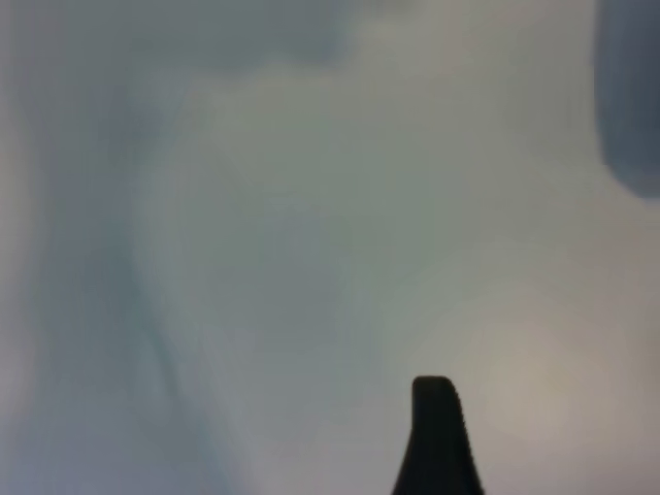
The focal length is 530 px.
- Would you say the spot at (x=41, y=394) sits under 200 millimetres away from the camera?
- No
- Checking: how far is the spot at (x=553, y=400) from my camera right now, in millimeters?
- Approx. 259 millimetres
- Compare the depth of the spot at (x=597, y=356) and the spot at (x=265, y=18). Which is farther?
- The spot at (x=597, y=356)
